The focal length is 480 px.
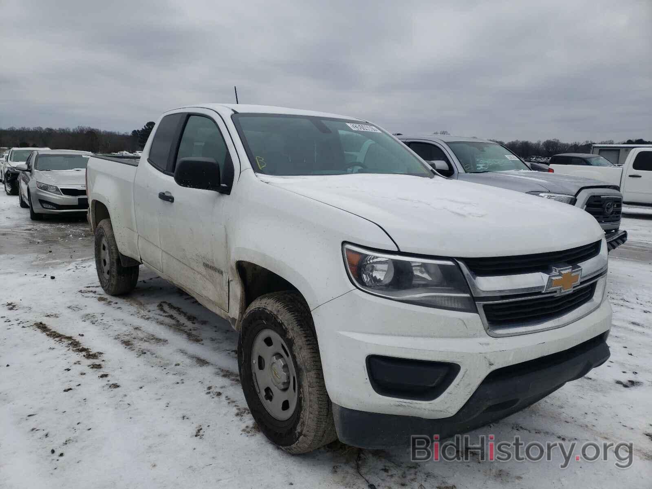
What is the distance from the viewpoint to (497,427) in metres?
2.72

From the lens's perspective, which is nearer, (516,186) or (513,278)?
(513,278)

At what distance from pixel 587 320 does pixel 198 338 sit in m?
2.88

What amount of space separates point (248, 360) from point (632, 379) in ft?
8.57

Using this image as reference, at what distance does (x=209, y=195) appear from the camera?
299 cm

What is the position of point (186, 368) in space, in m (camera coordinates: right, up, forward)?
(-0.98, -0.87, 3.38)

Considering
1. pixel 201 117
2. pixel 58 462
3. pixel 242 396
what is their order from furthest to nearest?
pixel 201 117, pixel 242 396, pixel 58 462

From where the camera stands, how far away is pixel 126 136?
43.0 metres

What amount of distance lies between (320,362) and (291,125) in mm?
1846

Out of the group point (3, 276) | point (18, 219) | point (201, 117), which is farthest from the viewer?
point (18, 219)

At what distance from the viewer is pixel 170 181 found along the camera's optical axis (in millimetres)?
3549

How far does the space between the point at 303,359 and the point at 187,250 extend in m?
1.52

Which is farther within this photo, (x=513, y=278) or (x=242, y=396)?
(x=242, y=396)

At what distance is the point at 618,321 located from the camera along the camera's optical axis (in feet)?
14.6

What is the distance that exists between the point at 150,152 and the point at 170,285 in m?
1.94

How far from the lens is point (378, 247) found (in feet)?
6.20

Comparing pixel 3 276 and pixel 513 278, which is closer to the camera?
pixel 513 278

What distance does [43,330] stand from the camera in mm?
4043

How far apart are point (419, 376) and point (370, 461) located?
0.79 metres

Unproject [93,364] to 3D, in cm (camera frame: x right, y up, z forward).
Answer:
(-165, -85, 339)

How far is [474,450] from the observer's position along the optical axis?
8.23 feet

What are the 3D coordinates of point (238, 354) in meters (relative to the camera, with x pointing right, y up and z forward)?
(-0.48, -0.60, 2.63)

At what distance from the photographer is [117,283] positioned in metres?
4.89
